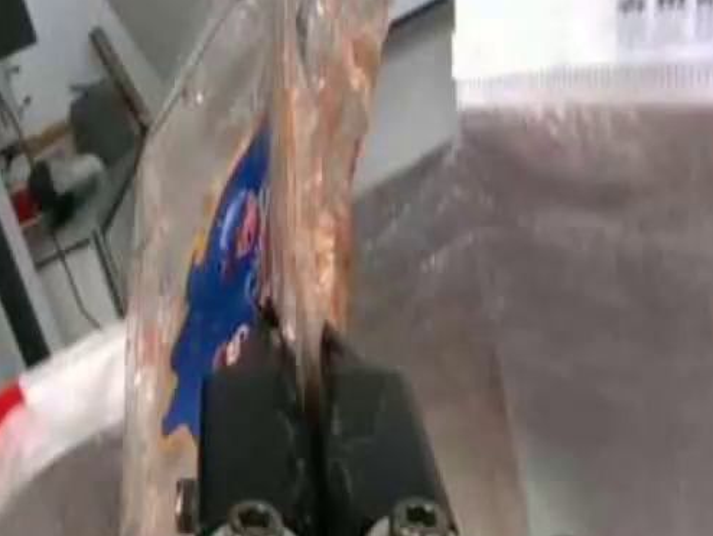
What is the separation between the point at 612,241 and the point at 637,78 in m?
0.037

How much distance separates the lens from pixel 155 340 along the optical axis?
0.168m

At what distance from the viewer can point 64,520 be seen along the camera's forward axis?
0.828 ft

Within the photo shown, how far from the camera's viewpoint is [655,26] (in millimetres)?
193

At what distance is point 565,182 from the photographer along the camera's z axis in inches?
8.59

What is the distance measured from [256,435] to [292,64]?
2.52 inches

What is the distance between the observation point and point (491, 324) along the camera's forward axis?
274mm

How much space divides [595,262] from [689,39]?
0.168 feet

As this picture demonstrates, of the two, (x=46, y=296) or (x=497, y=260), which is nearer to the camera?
(x=497, y=260)

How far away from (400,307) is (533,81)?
0.281 ft

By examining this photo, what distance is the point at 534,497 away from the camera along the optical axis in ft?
0.975

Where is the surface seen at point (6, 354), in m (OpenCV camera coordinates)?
(-0.676, 0.123, 1.264)

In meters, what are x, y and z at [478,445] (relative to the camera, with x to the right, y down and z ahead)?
(0.048, 0.055, 0.294)

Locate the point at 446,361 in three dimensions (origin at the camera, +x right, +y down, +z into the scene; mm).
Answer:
(34, 28, 282)

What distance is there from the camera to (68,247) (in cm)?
166.8

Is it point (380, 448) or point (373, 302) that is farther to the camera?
point (373, 302)

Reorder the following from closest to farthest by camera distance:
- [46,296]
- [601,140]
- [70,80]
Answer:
[601,140] → [46,296] → [70,80]

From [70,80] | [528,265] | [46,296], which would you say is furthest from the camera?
[70,80]

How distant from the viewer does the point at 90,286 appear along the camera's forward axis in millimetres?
1699

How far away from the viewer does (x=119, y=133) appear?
7.424 ft

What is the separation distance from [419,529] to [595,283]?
149mm

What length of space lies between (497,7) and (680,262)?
0.242 ft
